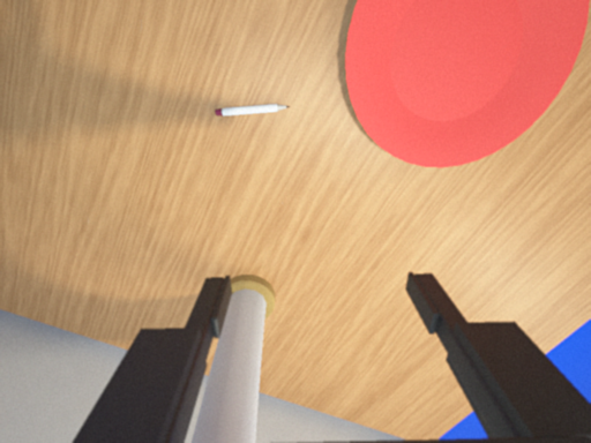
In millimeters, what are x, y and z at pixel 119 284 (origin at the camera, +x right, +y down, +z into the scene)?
(-288, 103, 488)

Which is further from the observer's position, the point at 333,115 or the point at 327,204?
the point at 327,204

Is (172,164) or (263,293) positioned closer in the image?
(172,164)

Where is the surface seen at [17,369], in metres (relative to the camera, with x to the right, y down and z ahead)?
(-0.433, 0.231, 0.465)

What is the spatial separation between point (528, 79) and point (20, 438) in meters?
0.80

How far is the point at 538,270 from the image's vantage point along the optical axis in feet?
1.62

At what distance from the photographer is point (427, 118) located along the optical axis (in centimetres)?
38.0

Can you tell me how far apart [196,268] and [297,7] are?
38.0 centimetres

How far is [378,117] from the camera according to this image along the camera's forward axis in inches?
14.45

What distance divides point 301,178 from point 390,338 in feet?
1.16

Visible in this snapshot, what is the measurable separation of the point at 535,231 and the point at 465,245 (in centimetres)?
10.5

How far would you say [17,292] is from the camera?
491 millimetres

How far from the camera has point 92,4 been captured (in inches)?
12.75

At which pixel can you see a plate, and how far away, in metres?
[458,72], 0.357 metres

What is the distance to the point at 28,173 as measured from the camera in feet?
1.33

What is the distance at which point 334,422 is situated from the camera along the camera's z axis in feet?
2.17

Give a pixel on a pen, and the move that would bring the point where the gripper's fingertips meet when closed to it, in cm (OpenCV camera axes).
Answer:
(248,110), offset (-6.7, -16.2, 24.2)

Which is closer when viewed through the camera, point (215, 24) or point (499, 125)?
point (215, 24)

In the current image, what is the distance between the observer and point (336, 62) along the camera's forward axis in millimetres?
354
